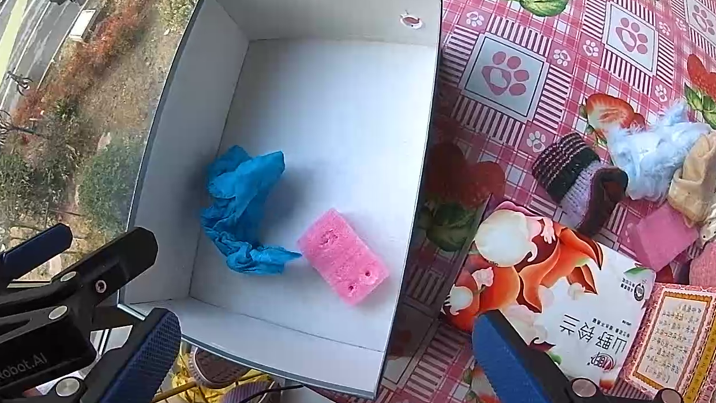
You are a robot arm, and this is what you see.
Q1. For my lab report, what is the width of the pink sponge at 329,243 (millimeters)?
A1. Roughly 42 mm.

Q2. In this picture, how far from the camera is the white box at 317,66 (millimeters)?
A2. Close to 322 mm.

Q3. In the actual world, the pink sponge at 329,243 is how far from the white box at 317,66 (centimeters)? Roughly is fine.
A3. approx 17 cm

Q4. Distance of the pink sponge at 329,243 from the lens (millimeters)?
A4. Approximately 279 mm.

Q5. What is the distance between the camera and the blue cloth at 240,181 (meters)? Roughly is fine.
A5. The depth is 0.28 m.

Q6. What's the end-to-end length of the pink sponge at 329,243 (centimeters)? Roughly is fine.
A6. About 7 cm.

